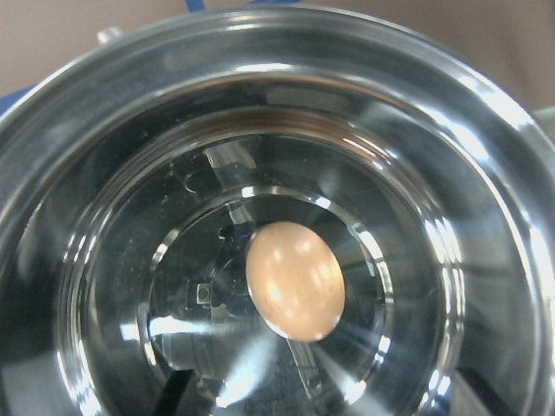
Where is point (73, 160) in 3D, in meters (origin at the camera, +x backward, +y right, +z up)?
(-0.162, -0.072, 0.017)

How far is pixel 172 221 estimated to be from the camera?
0.783 ft

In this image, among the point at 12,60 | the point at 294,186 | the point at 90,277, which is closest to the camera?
the point at 90,277

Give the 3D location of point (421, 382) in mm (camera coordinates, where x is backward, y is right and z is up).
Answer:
(-238, 76, -93)

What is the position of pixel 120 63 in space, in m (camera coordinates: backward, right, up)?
(-0.150, -0.051, 0.047)

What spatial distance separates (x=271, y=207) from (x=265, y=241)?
0.060 feet

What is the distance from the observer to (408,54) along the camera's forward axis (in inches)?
5.91

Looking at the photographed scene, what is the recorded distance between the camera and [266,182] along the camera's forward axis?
24.1 cm

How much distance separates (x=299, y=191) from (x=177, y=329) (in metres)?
0.097

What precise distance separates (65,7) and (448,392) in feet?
0.986

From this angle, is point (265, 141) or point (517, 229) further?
point (265, 141)

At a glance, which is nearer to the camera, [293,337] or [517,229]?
[517,229]

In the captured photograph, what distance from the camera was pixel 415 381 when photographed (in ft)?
0.786

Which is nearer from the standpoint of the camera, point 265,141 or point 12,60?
point 265,141

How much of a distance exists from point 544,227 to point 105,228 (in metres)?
0.188

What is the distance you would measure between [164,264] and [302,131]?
100 millimetres

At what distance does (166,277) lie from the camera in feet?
0.792

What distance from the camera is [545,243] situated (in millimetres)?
169

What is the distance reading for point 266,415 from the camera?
0.242 metres

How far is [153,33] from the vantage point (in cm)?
14.8

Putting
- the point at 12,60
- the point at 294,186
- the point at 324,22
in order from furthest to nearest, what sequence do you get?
the point at 12,60
the point at 294,186
the point at 324,22

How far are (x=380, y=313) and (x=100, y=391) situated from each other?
148 millimetres

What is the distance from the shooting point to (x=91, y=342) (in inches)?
8.64
